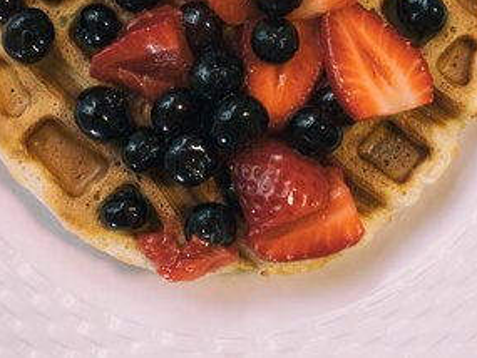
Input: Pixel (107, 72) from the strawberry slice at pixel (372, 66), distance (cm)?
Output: 8.0cm
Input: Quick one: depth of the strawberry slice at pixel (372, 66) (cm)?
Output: 41.3cm
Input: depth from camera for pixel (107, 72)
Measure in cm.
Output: 41.5cm
